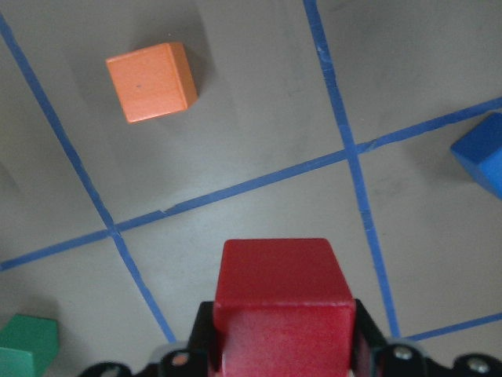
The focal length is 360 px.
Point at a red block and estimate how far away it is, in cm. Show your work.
Position in the image: (285, 306)
Opposite edges: (214, 307), (354, 307)
Size in pixels = 354 − 214 = 140 px
Actual size ≈ 4.8 cm
Depth = focal length × actual size / size in pixels = 360 × 4.8 / 140 = 12.3 cm
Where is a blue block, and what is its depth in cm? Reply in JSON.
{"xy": [478, 151], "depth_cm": 29.7}
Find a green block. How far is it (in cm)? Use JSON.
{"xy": [28, 338], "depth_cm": 38.4}
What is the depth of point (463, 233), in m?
0.364
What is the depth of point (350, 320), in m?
0.125
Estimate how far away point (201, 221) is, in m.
0.364
